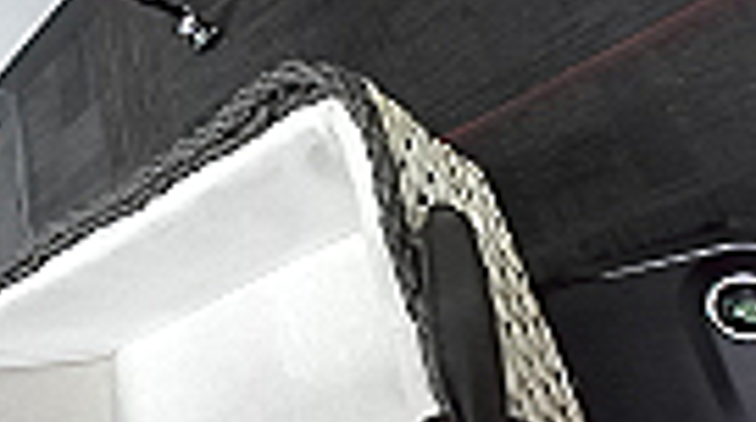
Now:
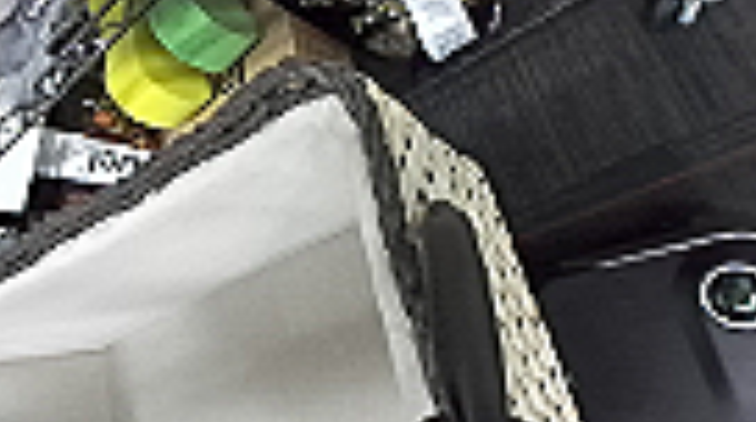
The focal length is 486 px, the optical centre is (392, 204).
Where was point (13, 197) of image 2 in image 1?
hidden
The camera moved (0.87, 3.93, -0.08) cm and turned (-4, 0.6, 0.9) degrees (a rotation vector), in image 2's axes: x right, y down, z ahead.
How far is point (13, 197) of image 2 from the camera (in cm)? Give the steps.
Match in image 1: hidden, so can't triangulate
Estimated depth: about 62.2 cm
